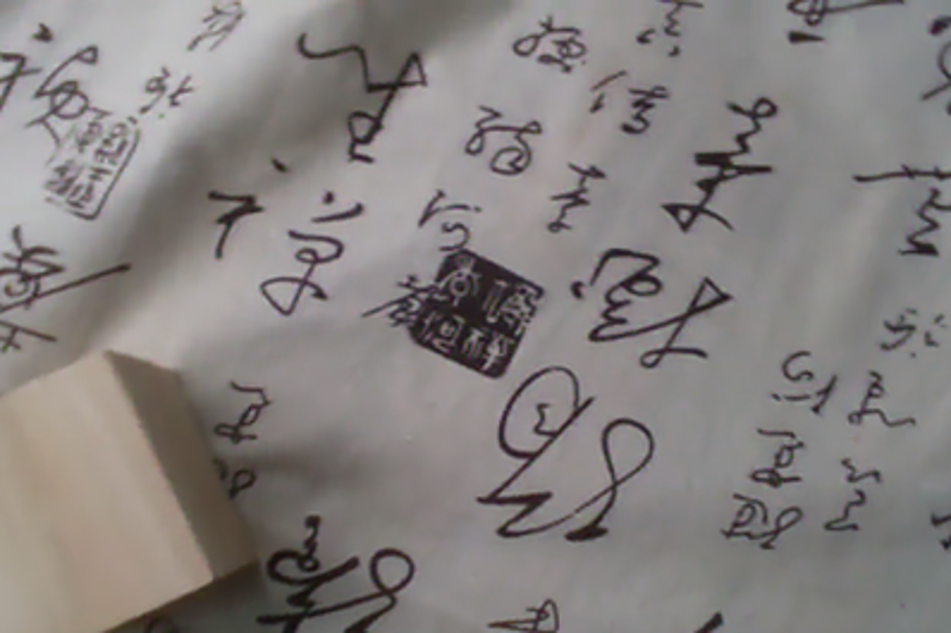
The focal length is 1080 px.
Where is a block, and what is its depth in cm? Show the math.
Pixel: (72, 521)
Edge pixels: (11, 392), (121, 623)
Span in pixels = √((121 − 11)² + (623 − 392)²) = 256 px
True span ≈ 5.9 cm
Depth = focal length × true span / span in pixels = 1080 × 5.9 / 256 = 24.9 cm
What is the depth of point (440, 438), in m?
0.305
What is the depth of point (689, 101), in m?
0.310
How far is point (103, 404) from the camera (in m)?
0.251
